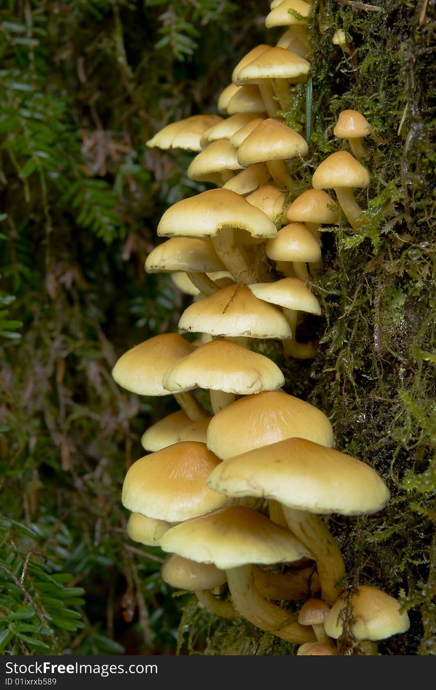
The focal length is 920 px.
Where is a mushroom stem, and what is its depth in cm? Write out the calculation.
Position in the image: (318, 549)
Opposite edges: (293, 508), (340, 593)
Apparent span = sqrt((340 - 293)^2 + (593 - 508)^2) = 97 px
True span ≈ 3.2 cm
Depth = focal length * true span / apparent span = 920 * 3.2 / 97 = 30.4 cm
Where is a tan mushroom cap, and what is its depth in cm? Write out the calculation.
Position in the image: (302, 477)
Opposite edges: (215, 468), (388, 490)
Apparent span = sqrt((388 - 215)^2 + (490 - 468)^2) = 174 px
True span ≈ 5.0 cm
Depth = focal length * true span / apparent span = 920 * 5.0 / 174 = 26.4 cm
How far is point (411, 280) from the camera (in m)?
0.321
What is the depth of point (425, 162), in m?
0.309
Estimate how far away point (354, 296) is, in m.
0.333
